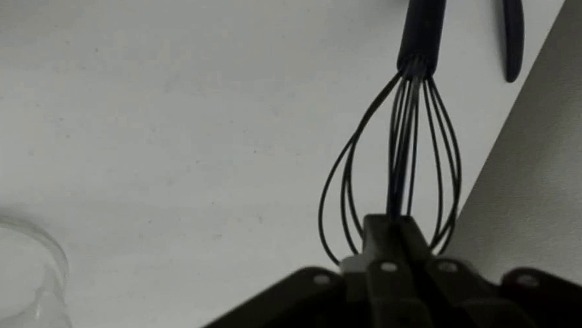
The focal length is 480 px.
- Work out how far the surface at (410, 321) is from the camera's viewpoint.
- 9.4 cm
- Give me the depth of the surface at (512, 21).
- 38.7 cm
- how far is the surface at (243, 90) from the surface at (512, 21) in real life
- 22.9 cm
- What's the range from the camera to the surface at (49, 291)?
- 29.9 cm
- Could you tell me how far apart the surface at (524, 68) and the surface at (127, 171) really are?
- 35.0 cm
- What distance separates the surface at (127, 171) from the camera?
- 30.2 cm
